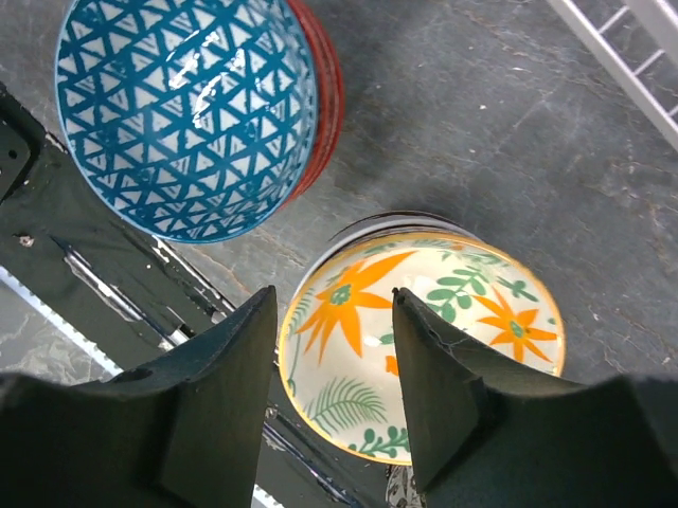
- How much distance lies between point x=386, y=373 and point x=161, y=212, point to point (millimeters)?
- 143 mm
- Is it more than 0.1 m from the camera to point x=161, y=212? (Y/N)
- Y
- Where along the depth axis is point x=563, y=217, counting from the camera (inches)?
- 10.2 in
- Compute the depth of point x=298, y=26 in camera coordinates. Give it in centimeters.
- 15.0 cm
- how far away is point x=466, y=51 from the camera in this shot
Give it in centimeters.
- 23.7 cm
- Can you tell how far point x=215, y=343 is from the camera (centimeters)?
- 9.4 cm
